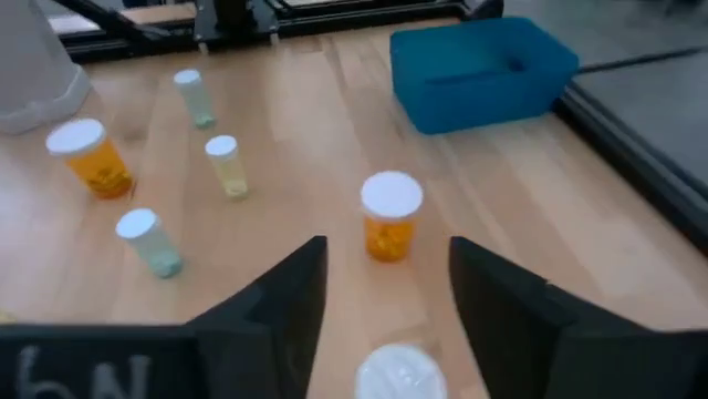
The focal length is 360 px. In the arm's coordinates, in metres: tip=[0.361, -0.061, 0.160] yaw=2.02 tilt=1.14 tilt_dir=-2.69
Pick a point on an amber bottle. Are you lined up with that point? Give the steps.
Amber bottle: at (389, 215)
Going straight down, the gripper lands at: (378, 376)
Gap right in the picture ≈ 0.014 m
Gap up in the picture ≈ 0.107 m
Picture right, in the arm's axes = (cos(yaw), sin(yaw)) = (cos(2.02), sin(2.02)) = (-0.434, 0.901)
Picture up, in the arm's axes = (-sin(yaw), cos(yaw)) = (-0.901, -0.434)
Move = gap right × picture right + gap up × picture up = 0.014 × (-0.434, 0.901) + 0.107 × (-0.901, -0.434) = (-0.102, -0.034) m
Target = tip + move = (0.361, -0.061) + (-0.102, -0.034) = (0.259, -0.095) m
Length of the move = √((-0.102)² + (-0.034)²) = 0.108 m
Lined up (within 0.02 m)? 0.108 ≥ 0.02, so no
